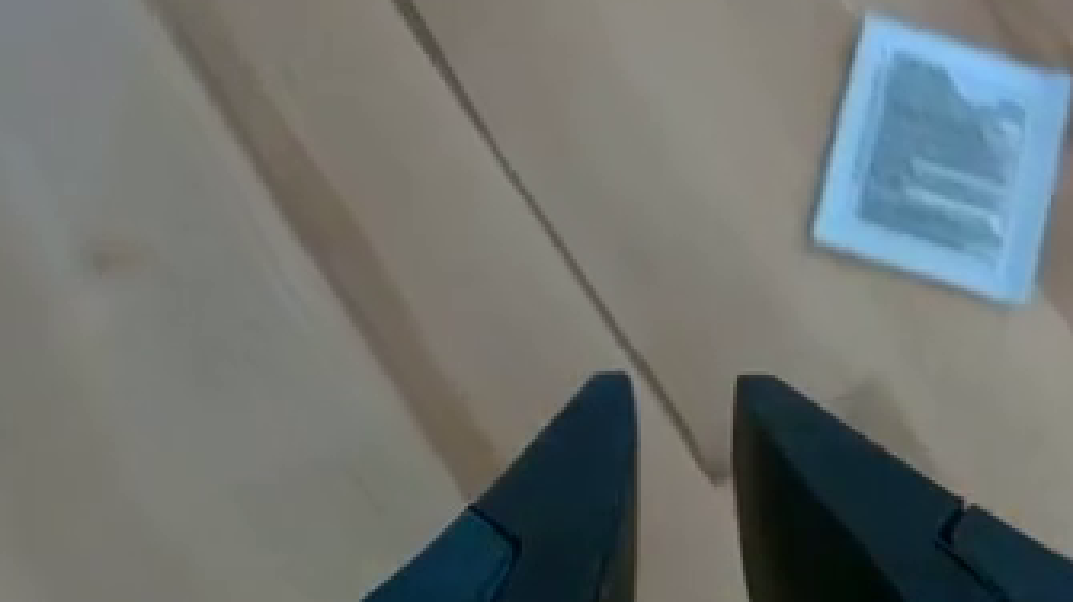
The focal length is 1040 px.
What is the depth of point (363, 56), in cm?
22.1
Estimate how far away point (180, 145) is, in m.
0.212
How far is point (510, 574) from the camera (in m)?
0.065
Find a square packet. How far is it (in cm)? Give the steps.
Location: (943, 158)
Opposite edges: (835, 132), (1051, 189)
Size in the image = √((1051 − 835)² + (189 − 132)²) = 223 px
Physical size ≈ 5.2 cm
Distance = focal length × physical size ÷ size in the image = 1040 × 5.2 ÷ 223 = 24.3 cm
